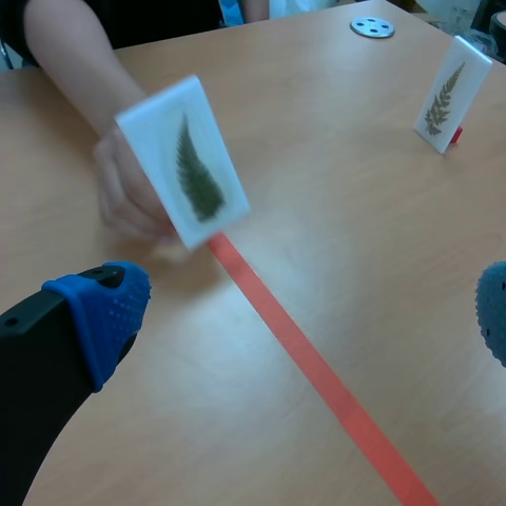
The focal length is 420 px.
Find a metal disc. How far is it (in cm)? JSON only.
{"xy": [372, 25], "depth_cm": 64.2}
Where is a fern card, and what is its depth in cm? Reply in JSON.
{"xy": [185, 162], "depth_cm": 27.9}
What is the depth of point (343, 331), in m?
0.32
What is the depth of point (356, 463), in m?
0.27
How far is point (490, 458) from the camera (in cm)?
27.7
